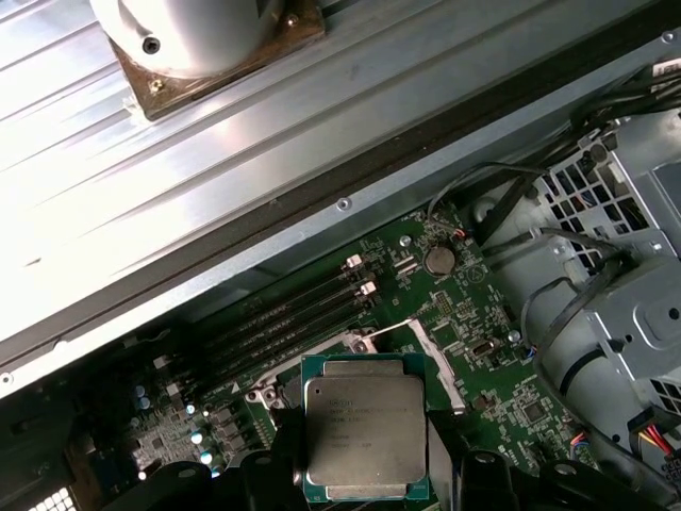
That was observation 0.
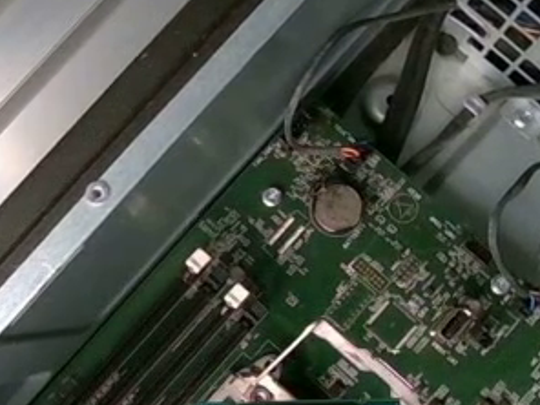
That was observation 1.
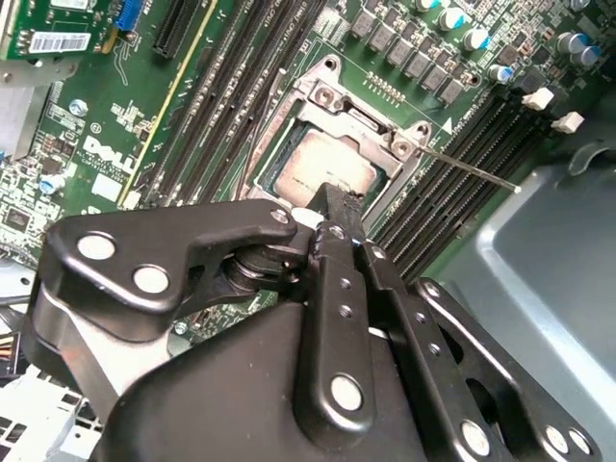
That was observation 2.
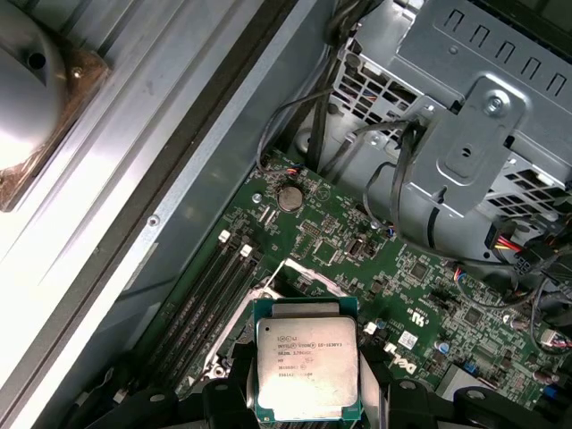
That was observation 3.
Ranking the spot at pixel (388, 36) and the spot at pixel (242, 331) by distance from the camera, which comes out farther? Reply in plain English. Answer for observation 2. The spot at pixel (388, 36) is the more distant one.
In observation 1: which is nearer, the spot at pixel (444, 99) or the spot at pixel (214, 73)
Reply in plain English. The spot at pixel (214, 73) sits closer.
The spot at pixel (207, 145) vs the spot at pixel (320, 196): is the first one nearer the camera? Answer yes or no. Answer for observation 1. yes
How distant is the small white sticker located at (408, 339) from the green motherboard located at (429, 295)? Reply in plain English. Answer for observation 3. About 4.0cm, straight-line.
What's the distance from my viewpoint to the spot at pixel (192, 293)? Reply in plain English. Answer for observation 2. Estimated at 9.7cm.
